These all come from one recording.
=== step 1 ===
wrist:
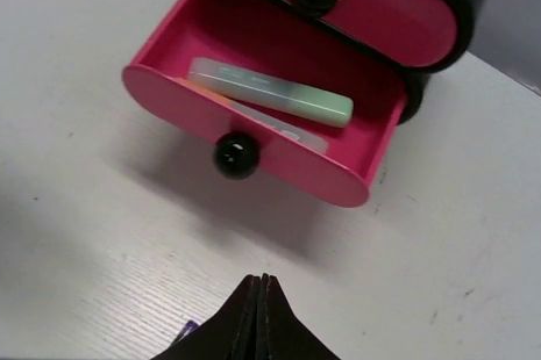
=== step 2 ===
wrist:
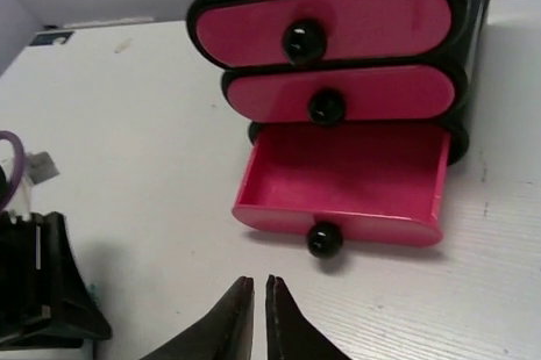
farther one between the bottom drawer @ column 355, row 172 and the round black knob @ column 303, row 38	the bottom drawer
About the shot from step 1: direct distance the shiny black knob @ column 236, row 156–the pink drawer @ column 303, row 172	45 millimeters
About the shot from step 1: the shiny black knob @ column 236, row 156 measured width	28 millimeters
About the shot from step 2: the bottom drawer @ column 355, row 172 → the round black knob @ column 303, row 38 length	148 millimeters
